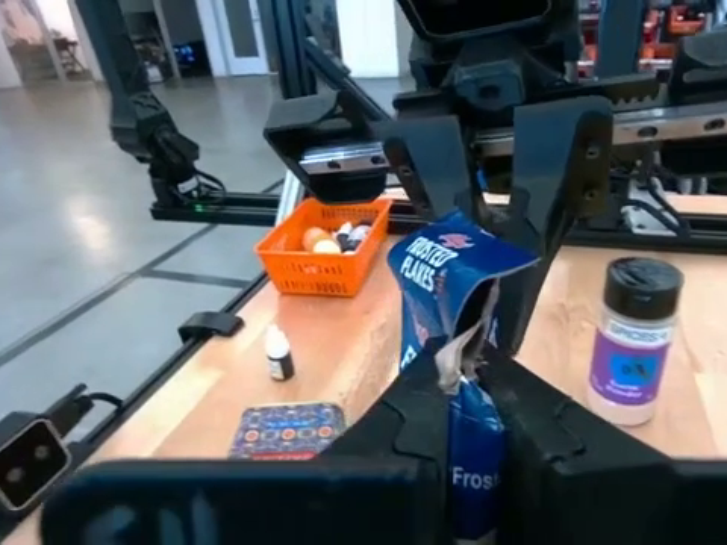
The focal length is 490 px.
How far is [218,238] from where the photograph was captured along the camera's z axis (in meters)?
2.802

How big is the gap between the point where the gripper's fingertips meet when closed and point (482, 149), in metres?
0.099

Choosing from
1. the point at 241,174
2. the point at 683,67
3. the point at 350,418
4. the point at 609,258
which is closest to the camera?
the point at 683,67

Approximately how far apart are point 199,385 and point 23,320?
225.7 cm

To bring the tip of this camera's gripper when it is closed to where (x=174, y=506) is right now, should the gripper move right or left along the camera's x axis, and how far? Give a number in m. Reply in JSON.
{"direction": "left", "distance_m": 0.034}

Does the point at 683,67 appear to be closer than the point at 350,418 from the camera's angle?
Yes

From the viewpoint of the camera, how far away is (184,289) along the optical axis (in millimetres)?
2328

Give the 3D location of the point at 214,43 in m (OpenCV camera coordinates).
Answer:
(-1.580, -2.456, 5.385)

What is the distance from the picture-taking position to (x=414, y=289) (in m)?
0.110

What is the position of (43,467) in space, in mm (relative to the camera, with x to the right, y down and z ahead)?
(-206, 126, 333)

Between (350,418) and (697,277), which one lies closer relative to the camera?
(350,418)

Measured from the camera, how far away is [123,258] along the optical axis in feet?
8.883

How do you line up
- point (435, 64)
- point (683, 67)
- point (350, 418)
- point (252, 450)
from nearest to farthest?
point (683, 67)
point (435, 64)
point (252, 450)
point (350, 418)

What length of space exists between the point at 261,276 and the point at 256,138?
12.814 feet

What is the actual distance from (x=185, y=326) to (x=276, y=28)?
1.124 ft

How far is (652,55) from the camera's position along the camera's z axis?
5.842 feet

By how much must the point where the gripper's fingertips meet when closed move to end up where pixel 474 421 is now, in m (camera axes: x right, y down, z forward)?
(-0.004, 0.003, -0.037)

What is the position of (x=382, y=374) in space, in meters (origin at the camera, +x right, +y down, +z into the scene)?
(0.017, 0.084, 0.404)

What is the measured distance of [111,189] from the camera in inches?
147.20

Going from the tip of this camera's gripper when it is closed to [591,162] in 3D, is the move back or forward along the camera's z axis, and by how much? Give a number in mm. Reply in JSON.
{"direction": "forward", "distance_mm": 47}

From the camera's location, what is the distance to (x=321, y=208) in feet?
1.994

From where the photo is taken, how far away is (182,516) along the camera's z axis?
0.037 metres

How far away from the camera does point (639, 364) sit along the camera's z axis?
0.969 ft

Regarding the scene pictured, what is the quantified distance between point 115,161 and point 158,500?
4821 mm

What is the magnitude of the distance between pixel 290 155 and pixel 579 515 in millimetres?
185

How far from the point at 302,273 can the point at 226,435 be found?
19.0 centimetres

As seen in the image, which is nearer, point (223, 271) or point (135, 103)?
point (135, 103)
